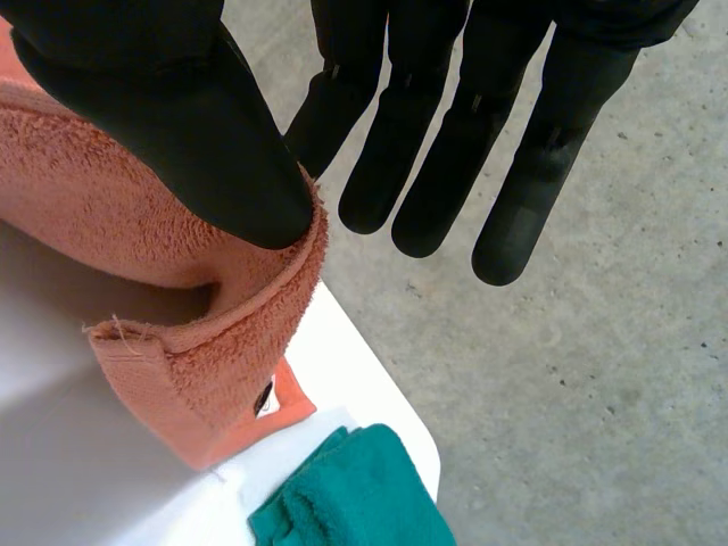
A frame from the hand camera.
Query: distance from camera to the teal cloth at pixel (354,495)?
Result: about 339 mm
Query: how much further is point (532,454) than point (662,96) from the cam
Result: about 123 mm
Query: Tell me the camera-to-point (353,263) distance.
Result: about 673 mm
